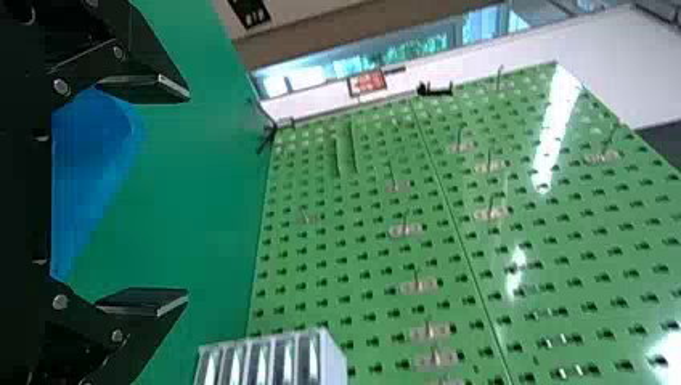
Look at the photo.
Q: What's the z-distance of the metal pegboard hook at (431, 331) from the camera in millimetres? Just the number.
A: 657
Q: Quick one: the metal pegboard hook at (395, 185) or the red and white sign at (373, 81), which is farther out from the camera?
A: red and white sign
